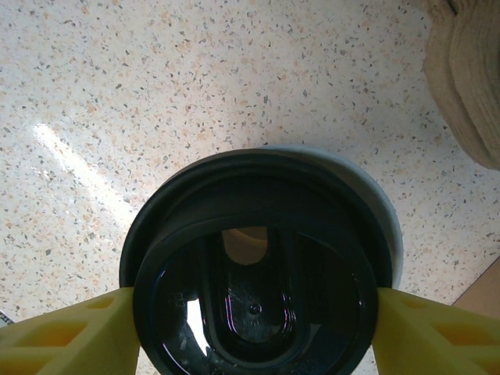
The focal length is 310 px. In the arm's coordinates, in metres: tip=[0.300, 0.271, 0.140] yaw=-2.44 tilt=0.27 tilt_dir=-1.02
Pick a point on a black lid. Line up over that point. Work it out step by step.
Black lid: pixel (254, 266)
Where the gripper would land: (255, 304)
Error right in the picture ≈ 0.000 m
Error up in the picture ≈ 0.013 m
Picture right, in the arm's axes = (cos(yaw), sin(yaw)) = (cos(-2.44), sin(-2.44)) = (-0.764, -0.645)
Picture up, in the arm's axes = (-sin(yaw), cos(yaw)) = (0.645, -0.764)
Move = error right × picture right + error up × picture up = 0.000 × (-0.764, -0.645) + 0.013 × (0.645, -0.764) = (0.008, -0.010) m
Goal = tip + move = (0.300, 0.271) + (0.008, -0.010) = (0.308, 0.261) m
Distance to move = √(0.008² + (-0.010)²) = 0.013 m
Lined up before the move (within 0.02 m)? 0.013 < 0.02, so yes
